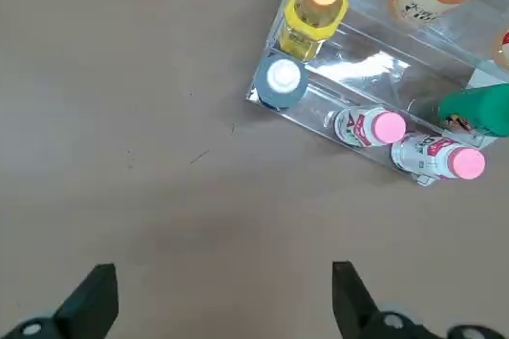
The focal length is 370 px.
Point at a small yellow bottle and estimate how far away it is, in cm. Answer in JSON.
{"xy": [316, 9], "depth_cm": 35.7}
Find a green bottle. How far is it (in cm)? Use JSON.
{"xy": [500, 110], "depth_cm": 42.1}
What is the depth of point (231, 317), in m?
0.680
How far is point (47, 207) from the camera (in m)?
0.683
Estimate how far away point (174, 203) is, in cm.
67.5
